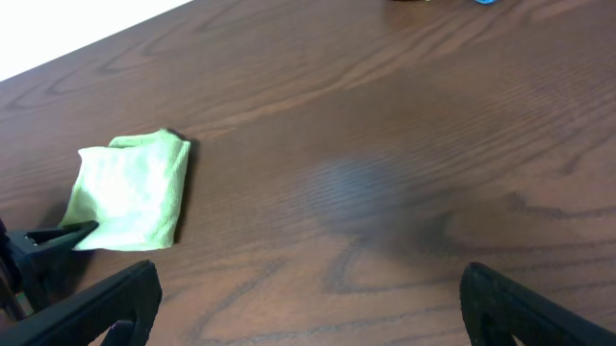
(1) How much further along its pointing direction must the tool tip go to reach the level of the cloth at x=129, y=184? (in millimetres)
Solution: 246
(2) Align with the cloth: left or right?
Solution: left
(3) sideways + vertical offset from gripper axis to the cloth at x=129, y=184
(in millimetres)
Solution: left 204, then down 90
